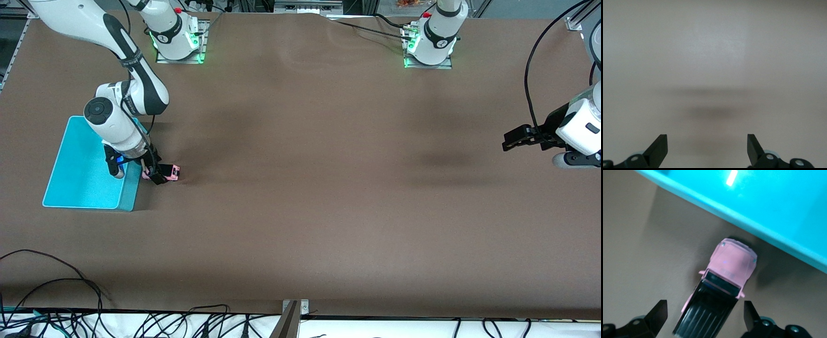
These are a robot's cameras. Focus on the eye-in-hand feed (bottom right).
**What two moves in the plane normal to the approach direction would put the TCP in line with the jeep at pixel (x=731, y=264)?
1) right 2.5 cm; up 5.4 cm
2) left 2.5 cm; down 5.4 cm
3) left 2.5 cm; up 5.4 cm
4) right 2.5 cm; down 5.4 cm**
1) right 2.5 cm; up 5.4 cm

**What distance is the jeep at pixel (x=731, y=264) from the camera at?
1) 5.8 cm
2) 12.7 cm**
2) 12.7 cm

